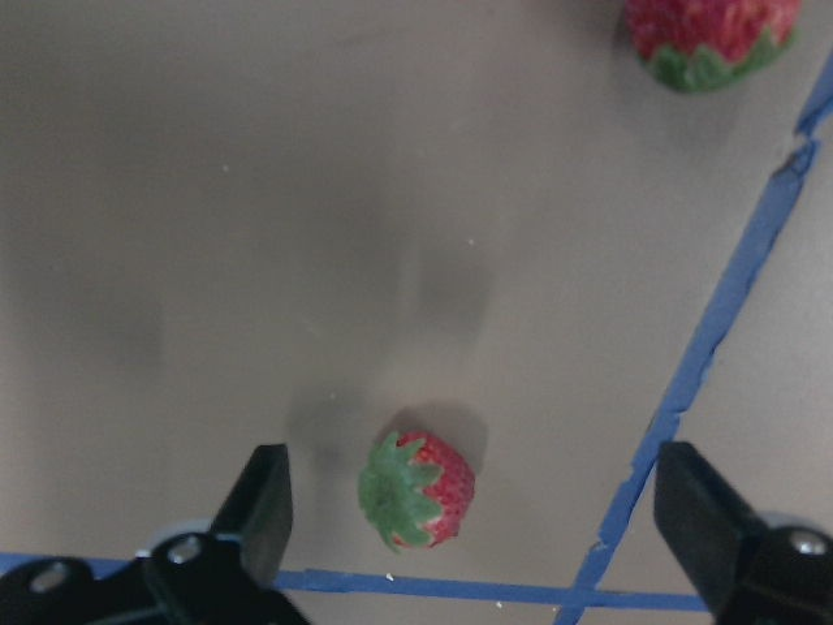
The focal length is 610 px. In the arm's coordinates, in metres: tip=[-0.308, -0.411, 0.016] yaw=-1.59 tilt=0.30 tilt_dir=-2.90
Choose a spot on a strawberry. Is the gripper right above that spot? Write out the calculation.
Strawberry: at (414, 482)
Spot straight below the gripper: (460, 408)
Error right in the image: about -0.015 m
Error up in the image: about -0.007 m
Image right, in the arm's axes = (cos(yaw), sin(yaw)) = (cos(-1.59), sin(-1.59)) = (-0.019, -1.000)
Image up, in the arm's axes = (-sin(yaw), cos(yaw)) = (1.000, -0.019)
Move = error right * image right + error up * image up = -0.015 * (-0.019, -1.000) + (-0.007) * (1.000, -0.019) = (-0.007, 0.015) m
Target = tip + move = (-0.308, -0.411) + (-0.007, 0.015) = (-0.315, -0.396) m
Distance to move = sqrt((-0.007)^2 + 0.015^2) = 0.017 m
Lined up (within 0.02 m)? 0.017 < 0.02, so yes
